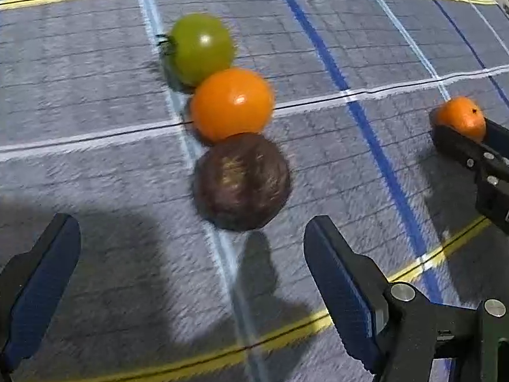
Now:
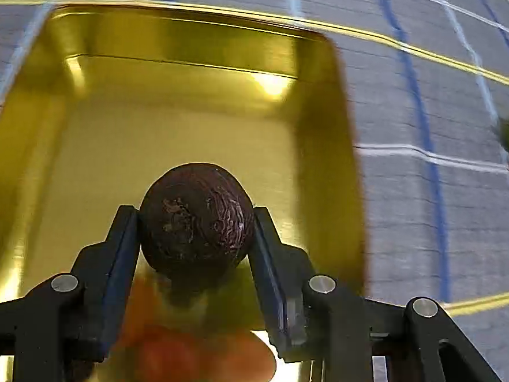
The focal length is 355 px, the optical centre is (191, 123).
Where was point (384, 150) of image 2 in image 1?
out of view
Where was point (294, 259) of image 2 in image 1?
on the gripper
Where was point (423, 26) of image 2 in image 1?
out of view
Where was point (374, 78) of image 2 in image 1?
out of view
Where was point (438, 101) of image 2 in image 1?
[26, 61]
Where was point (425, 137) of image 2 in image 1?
out of view
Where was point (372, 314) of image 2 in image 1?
on the gripper
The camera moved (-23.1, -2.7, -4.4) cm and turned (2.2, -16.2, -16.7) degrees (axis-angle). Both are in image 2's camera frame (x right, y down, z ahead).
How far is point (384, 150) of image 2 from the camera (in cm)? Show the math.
Match in image 1: out of view, so can't triangulate
Depth by eye ≈ 21.3 cm
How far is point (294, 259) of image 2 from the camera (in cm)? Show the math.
Match in image 1: it moves with the camera, so can't triangulate
Depth by eye ≈ 8.5 cm
